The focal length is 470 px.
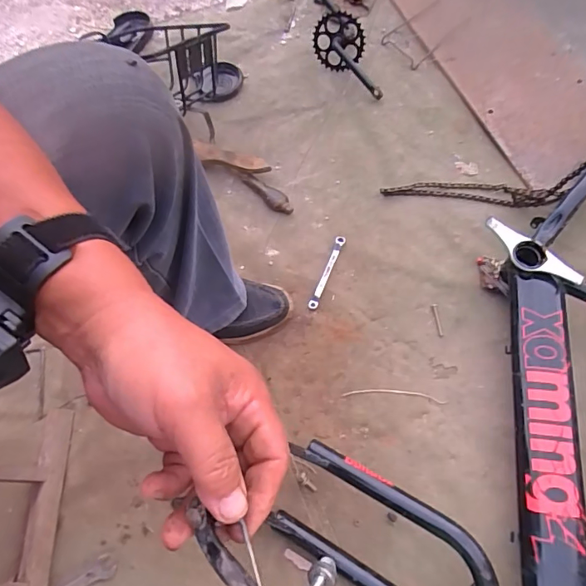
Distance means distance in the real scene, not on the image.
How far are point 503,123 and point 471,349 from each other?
0.434m

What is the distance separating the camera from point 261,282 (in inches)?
30.75

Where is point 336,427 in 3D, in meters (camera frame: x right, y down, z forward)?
(0.064, 0.198, 0.689)

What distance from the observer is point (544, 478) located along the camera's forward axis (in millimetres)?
580

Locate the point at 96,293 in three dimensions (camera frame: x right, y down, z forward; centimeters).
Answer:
(-10.4, 0.0, 24.6)

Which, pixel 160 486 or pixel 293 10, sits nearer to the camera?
pixel 160 486

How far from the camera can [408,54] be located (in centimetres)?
92.8

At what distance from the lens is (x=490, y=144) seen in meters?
0.848

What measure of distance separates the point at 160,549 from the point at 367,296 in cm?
47.3

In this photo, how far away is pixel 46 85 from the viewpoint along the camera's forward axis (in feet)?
1.038

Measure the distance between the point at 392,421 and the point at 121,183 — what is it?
51.3 centimetres

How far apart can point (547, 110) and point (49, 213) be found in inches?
34.78

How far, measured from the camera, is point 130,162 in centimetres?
33.3

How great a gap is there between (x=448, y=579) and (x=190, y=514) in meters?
0.521

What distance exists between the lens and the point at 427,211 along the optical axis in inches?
31.61

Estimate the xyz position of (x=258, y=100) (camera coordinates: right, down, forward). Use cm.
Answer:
(-7.1, -39.3, 94.6)

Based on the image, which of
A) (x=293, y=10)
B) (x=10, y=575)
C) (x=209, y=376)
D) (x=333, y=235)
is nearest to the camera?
(x=209, y=376)

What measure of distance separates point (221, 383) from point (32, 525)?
1.852ft

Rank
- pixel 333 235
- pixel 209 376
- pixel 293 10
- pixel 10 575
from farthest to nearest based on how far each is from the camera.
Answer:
pixel 293 10, pixel 333 235, pixel 10 575, pixel 209 376

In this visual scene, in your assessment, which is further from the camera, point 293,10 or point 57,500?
point 293,10

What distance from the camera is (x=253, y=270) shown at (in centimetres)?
79.0

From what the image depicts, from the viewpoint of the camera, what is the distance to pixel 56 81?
12.48 inches

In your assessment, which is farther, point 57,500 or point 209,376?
point 57,500
